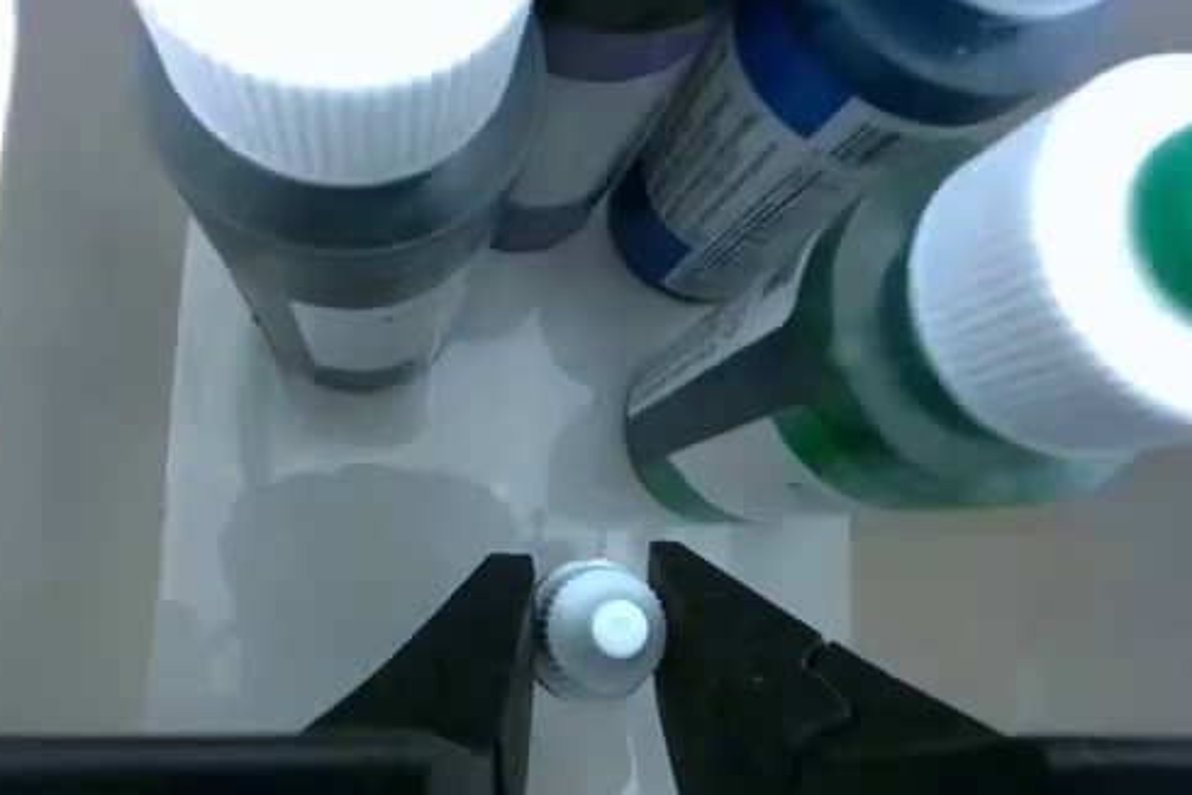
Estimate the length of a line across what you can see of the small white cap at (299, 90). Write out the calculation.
Physical size ≈ 2.3 cm
Edge pixels: (176, 90), (503, 90)
Size in the image = 503 − 176 = 327 px
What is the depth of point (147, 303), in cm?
13.8
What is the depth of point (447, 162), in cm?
6.2
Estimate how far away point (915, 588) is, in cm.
15.3
